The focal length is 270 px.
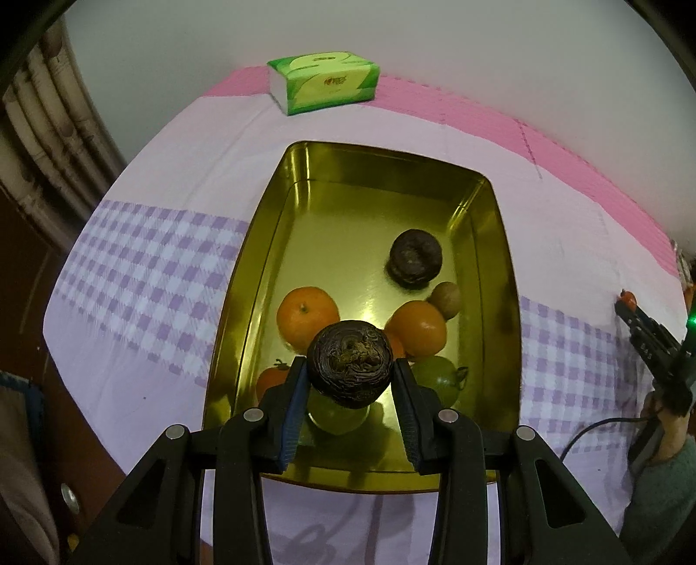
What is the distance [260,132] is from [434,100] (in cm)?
28.3

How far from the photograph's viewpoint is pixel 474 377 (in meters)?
0.177

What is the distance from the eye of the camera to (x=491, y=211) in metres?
0.189

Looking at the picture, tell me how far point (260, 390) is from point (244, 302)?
0.057 m

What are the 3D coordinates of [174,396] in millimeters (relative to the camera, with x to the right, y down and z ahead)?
(-128, 75, 155)

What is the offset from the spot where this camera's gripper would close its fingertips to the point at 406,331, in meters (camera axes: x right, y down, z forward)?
(0.035, -0.011, 0.032)

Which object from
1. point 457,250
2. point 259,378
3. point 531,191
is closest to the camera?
point 259,378

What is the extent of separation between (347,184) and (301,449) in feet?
0.729

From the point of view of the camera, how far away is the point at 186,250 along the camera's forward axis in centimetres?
20.0

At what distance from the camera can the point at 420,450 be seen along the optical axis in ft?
0.207

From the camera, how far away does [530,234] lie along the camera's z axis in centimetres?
23.9

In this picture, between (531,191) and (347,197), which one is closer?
(347,197)

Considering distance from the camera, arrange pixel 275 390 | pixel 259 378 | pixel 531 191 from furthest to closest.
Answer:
pixel 531 191, pixel 259 378, pixel 275 390

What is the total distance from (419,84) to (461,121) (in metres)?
0.132

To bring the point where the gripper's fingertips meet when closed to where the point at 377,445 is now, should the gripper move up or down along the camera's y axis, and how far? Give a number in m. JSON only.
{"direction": "down", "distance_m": 0.065}

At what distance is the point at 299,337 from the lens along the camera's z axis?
15.6 centimetres

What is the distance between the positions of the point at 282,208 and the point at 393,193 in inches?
4.06

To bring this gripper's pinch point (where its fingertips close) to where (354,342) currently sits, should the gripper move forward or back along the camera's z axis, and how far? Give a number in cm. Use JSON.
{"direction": "back", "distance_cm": 2.4}

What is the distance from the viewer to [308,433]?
6.12 inches

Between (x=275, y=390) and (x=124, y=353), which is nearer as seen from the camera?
(x=275, y=390)

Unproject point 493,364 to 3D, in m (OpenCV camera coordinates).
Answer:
(0.102, 0.050, 0.165)

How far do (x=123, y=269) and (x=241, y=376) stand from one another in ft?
0.553

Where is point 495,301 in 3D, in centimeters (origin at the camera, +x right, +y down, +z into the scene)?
(10.8, 0.6, 17.7)

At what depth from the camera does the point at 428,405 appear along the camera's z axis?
0.079m

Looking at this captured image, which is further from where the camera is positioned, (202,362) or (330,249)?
(330,249)

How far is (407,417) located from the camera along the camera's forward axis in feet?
0.261

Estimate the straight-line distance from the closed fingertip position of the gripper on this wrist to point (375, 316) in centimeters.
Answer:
6.5
